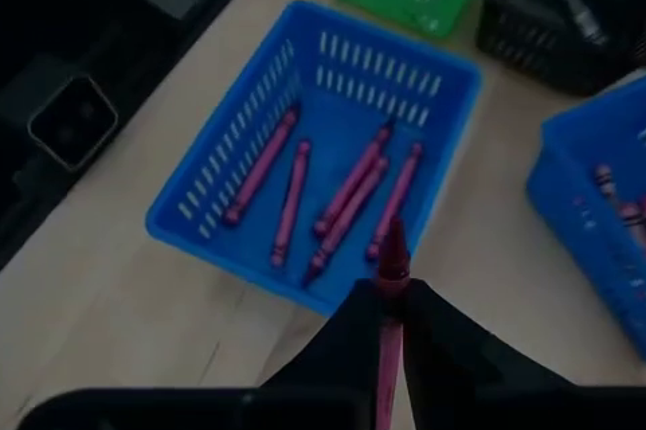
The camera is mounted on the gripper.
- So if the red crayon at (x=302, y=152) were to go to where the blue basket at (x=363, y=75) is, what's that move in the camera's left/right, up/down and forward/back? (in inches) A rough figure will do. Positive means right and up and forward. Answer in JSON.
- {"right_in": 1, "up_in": 2, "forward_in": 0}
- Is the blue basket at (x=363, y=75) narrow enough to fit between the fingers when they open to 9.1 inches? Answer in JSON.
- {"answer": true}
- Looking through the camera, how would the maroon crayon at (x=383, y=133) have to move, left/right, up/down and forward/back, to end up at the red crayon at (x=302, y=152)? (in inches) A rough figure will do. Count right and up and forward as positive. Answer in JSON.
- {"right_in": -2, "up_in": -1, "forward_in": 0}
